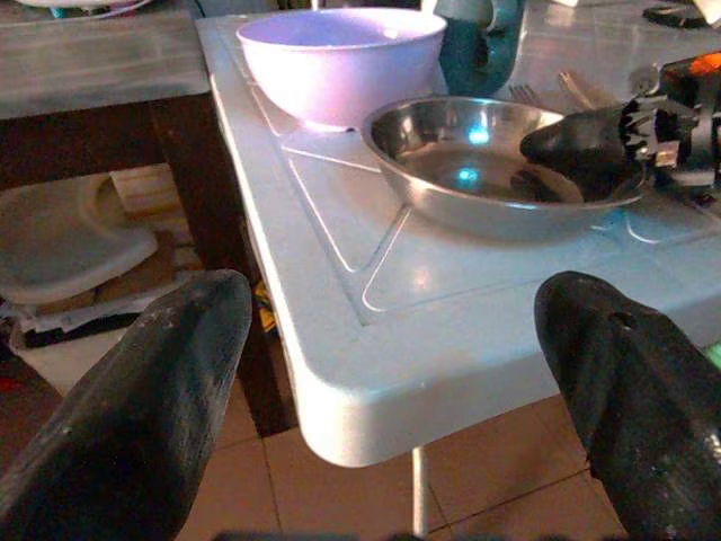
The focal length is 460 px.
Relative to the camera, the spot at pixel (557,132) sits at a depth of 25 cm.
The distance from the spot at pixel (447,42) to the spot at pixel (364,345) is 26 cm.
The camera sees the spot at pixel (364,345) at a depth of 17 cm.
The camera sees the spot at pixel (477,343) at a depth of 17 cm.
The spot at pixel (411,508) has a depth from the camera of 79 cm.
